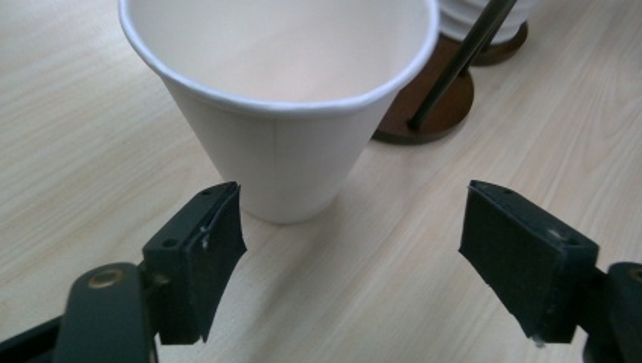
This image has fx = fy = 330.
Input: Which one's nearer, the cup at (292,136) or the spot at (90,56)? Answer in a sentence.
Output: In this photo, of the cup at (292,136) and the spot at (90,56), the one closer to the camera is the cup at (292,136).
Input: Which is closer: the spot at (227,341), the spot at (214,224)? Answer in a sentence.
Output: Weighing the spot at (227,341) against the spot at (214,224) for camera distance, the nearer is the spot at (214,224).
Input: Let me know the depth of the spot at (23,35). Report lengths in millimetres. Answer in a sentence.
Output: From the viewpoint of this photo, the spot at (23,35) is 213 mm away.
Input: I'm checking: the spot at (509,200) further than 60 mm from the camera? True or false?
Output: true
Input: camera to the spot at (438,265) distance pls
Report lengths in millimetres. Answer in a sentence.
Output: The image puts the spot at (438,265) at a depth of 174 mm.
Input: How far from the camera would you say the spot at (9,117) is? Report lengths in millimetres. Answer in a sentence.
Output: The spot at (9,117) is at a depth of 184 mm.
